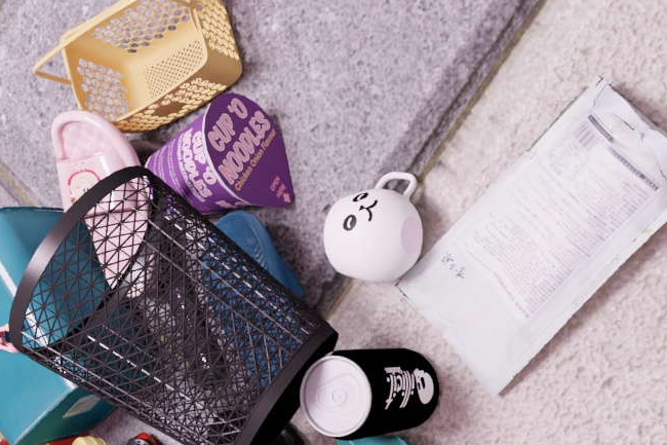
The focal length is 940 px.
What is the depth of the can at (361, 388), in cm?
87.2
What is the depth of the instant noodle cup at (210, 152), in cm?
101.5
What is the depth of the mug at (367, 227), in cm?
91.1
